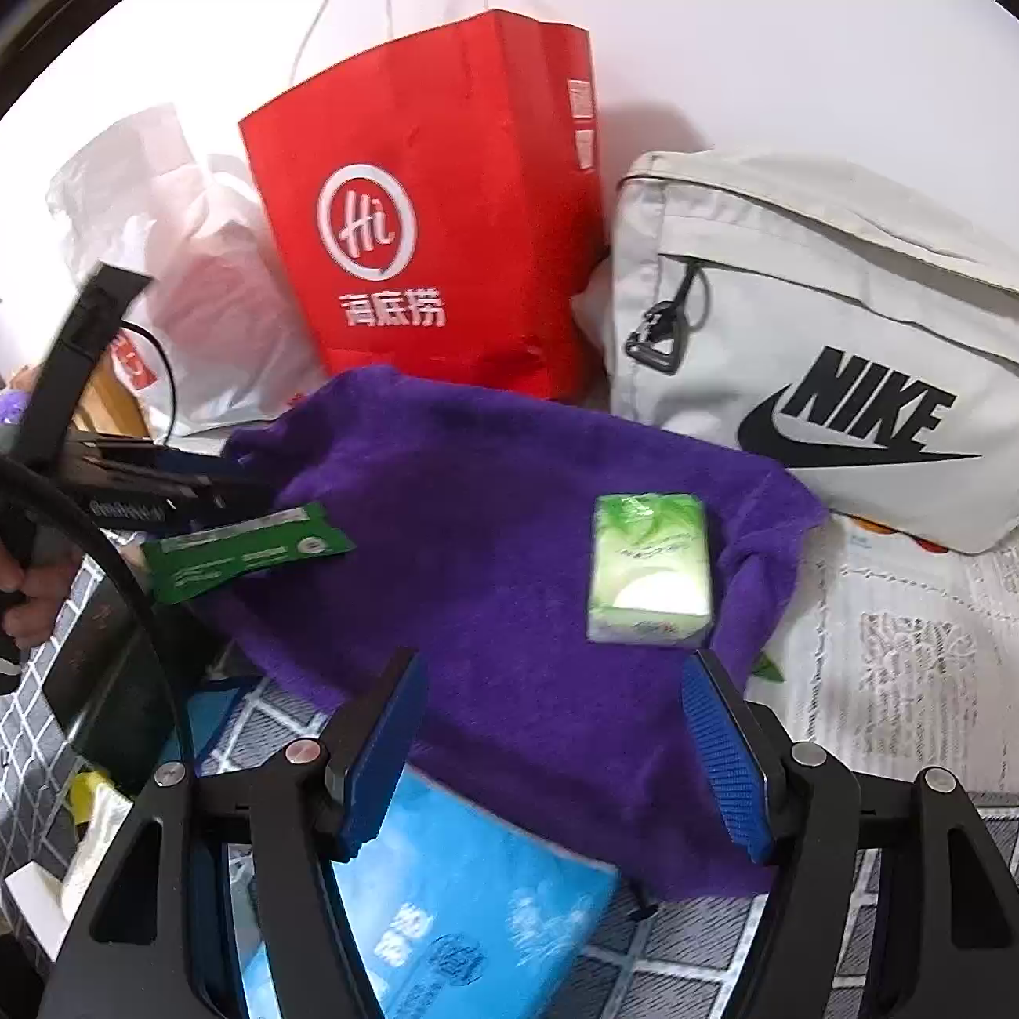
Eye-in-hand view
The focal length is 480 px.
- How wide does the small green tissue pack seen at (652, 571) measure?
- About 5.3 centimetres, judging by the image.
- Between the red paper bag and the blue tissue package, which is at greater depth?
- The red paper bag is the farther one.
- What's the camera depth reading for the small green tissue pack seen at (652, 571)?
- About 21.1 centimetres from the camera.
